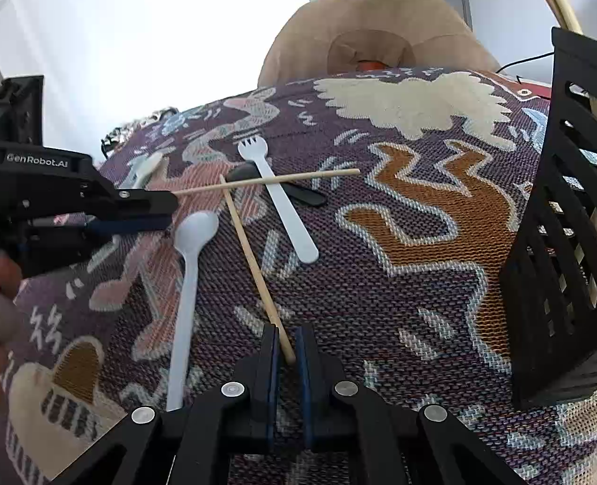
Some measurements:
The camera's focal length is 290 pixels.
<question>Which of the spot at <99, 53> and the spot at <116, 159> is at the greater distance from the camera? Tell me briefly.</question>
<answer>That's the spot at <99, 53>.</answer>
<question>What distance separates the spot at <151, 28> from the camera? Tell me briefly.</question>
<answer>Close to 120.8 cm.</answer>
<question>What is the depth value of the spot at <247, 185>? Tell me briefly.</question>
<answer>That's 22.8 cm.</answer>
<question>How much distance separates the camera from the spot at <364, 199>? Tell me briefly.</question>
<answer>I'd estimate 18.5 cm.</answer>
<question>Tell me if the spot at <121, 282> is beyond 8 cm from the camera. Yes or no?</question>
<answer>Yes.</answer>
<question>What's the camera's distance to the spot at <194, 269>? Tell me briefly.</question>
<answer>The camera is 17.3 cm from the spot at <194, 269>.</answer>
<question>Compute the norm of the vector from the spot at <116, 159> to the spot at <151, 28>. Tell me briefly.</question>
<answer>roughly 150.5 cm</answer>
